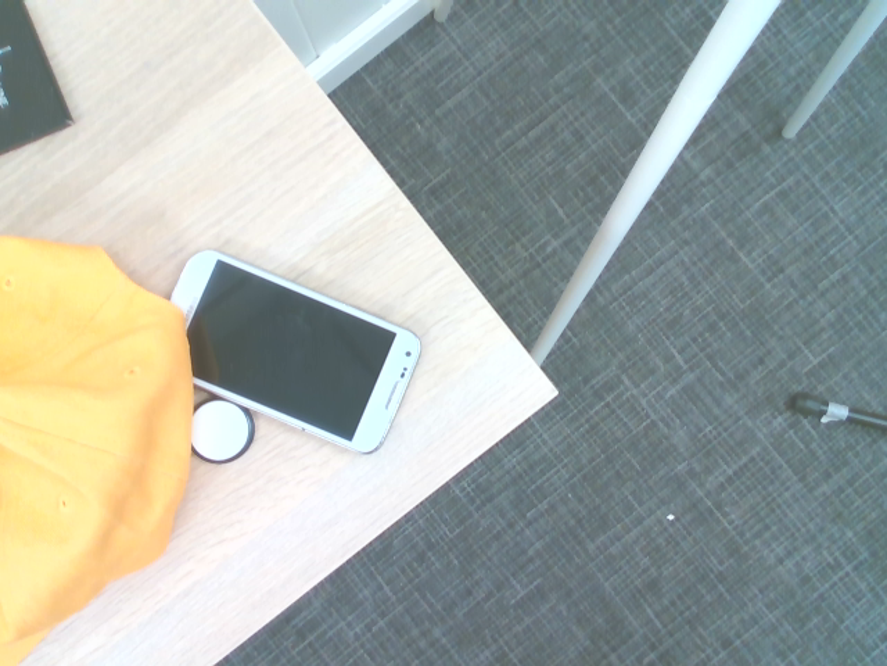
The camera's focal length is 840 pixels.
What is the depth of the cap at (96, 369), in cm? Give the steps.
Physical size ≈ 15.9 cm
Opposite edges: (96, 249), (96, 594)
Size in the image = 594 − 249 = 345 px
Depth = focal length × physical size ÷ size in the image = 840 × 15.9 ÷ 345 = 38.7 cm
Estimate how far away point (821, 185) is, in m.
1.122
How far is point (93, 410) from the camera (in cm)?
36.4
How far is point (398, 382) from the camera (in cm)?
43.0
